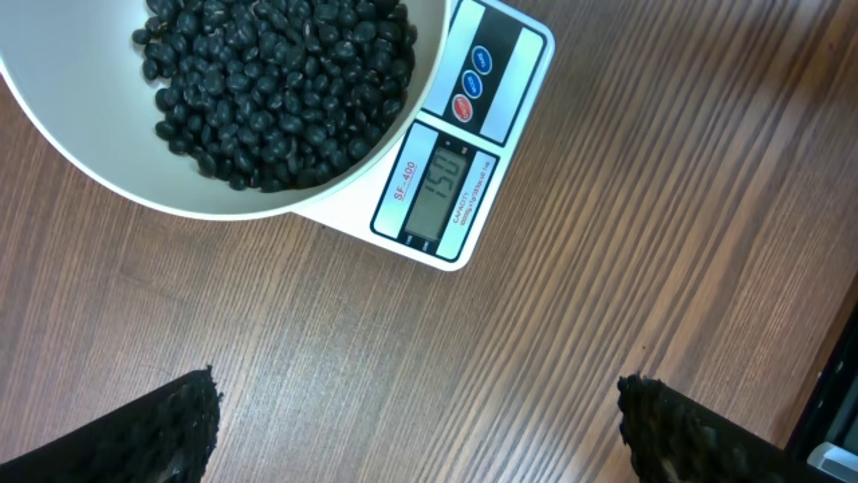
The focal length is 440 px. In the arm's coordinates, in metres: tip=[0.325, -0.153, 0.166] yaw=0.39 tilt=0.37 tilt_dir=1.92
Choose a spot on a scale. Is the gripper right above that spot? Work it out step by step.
Scale: at (416, 207)
Spot straight below the gripper: (423, 271)
Offset right in the image ≈ -0.004 m
Offset up in the image ≈ 0.040 m
Image right, in the arm's axes = (cos(yaw), sin(yaw)) = (cos(0.39), sin(0.39)) = (0.925, 0.380)
Image up, in the arm's axes = (-sin(yaw), cos(yaw)) = (-0.380, 0.925)
Move = offset right × image right + offset up × image up = -0.004 × (0.925, 0.380) + 0.040 × (-0.380, 0.925) = (-0.019, 0.035) m
Goal = tip + move = (0.325, -0.153) + (-0.019, 0.035) = (0.306, -0.118) m
Distance to move = √((-0.019)² + 0.035²) = 0.040 m
Lined up (within 0.02 m)? 0.040 ≥ 0.02, so no
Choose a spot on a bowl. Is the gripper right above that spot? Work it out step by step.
Bowl: at (70, 54)
Spot straight below the gripper: (423, 271)
Offset right in the image ≈ -0.150 m
Offset up in the image ≈ 0.104 m
Image right, in the arm's axes = (cos(yaw), sin(yaw)) = (cos(0.39), sin(0.39)) = (0.925, 0.380)
Image up, in the arm's axes = (-sin(yaw), cos(yaw)) = (-0.380, 0.925)
Move = offset right × image right + offset up × image up = -0.150 × (0.925, 0.380) + 0.104 × (-0.380, 0.925) = (-0.178, 0.039) m
Goal = tip + move = (0.325, -0.153) + (-0.178, 0.039) = (0.147, -0.114) m
Distance to move = √((-0.178)² + 0.039²) = 0.182 m
Lined up (within 0.02 m)? 0.182 ≥ 0.02, so no
